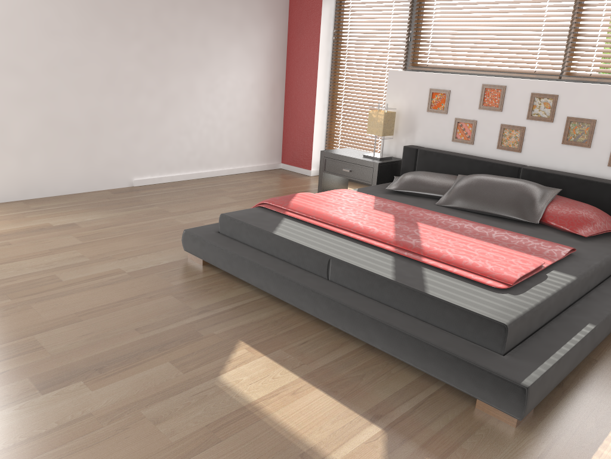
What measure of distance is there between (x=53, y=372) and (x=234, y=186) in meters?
3.34

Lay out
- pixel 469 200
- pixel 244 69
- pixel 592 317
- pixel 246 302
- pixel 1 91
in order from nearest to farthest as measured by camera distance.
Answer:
pixel 592 317, pixel 246 302, pixel 469 200, pixel 1 91, pixel 244 69

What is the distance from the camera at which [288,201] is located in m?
3.41

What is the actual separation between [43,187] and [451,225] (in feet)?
10.9

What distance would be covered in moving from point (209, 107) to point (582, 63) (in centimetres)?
337

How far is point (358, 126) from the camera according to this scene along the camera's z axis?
5.63m

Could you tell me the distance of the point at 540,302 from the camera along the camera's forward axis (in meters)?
2.26

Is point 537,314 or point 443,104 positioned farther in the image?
point 443,104

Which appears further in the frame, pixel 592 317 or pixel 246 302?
pixel 246 302

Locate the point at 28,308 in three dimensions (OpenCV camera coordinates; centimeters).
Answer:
(-135, 38, 257)

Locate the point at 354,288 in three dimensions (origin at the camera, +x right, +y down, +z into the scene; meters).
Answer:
(0.23, 0.28, 2.55)

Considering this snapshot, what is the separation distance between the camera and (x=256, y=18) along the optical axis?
552cm

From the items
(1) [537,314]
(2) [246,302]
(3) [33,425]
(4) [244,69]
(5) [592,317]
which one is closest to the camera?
(3) [33,425]

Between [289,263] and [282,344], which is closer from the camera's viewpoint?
[282,344]

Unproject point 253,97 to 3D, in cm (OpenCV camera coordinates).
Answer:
(-57, -144, 576)

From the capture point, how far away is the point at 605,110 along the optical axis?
12.1ft

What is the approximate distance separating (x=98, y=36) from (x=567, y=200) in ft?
12.7

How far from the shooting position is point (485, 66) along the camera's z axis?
4518 millimetres

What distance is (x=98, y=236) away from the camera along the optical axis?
3.62 metres

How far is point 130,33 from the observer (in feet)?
15.2

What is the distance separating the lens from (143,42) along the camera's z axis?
4.73 metres

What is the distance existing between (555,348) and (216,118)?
421 cm

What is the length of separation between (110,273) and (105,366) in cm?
99
